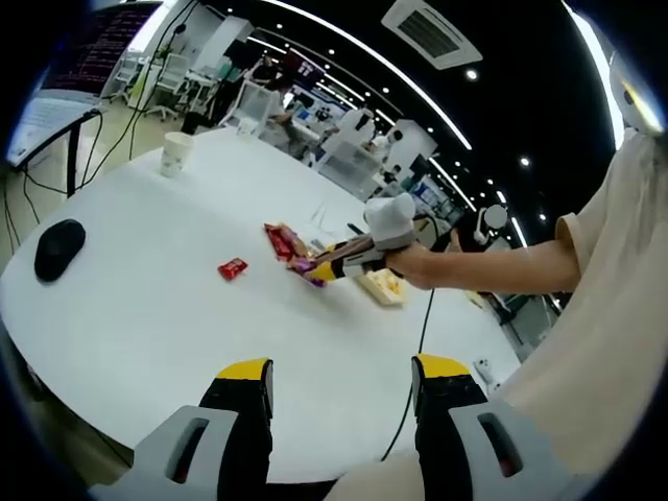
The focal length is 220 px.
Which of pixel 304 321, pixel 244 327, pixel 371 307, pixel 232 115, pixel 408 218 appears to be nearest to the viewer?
pixel 244 327

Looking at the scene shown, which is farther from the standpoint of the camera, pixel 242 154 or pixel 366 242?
pixel 242 154

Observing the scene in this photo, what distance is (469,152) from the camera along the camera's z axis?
162.71 inches

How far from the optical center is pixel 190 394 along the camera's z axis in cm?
15.0

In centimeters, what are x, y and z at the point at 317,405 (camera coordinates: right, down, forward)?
(-2.6, 18.9, 23.2)

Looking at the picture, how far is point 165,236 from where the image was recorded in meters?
0.259

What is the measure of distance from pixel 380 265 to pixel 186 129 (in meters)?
3.359

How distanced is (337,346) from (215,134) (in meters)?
0.844

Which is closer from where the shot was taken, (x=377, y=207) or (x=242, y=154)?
(x=377, y=207)

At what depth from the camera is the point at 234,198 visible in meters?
0.452

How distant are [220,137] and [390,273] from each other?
79.4 cm

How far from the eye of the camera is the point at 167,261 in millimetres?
237

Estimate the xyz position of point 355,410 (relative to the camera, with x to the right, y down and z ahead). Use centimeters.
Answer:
(2.3, 21.7, 25.4)

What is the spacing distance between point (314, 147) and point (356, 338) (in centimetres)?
232.2

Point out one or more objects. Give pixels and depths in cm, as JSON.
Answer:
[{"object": "pale beige container", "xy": [383, 288], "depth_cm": 54.6}]

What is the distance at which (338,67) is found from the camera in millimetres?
4155

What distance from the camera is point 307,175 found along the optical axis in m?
0.946

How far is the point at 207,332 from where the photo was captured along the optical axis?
8.48 inches
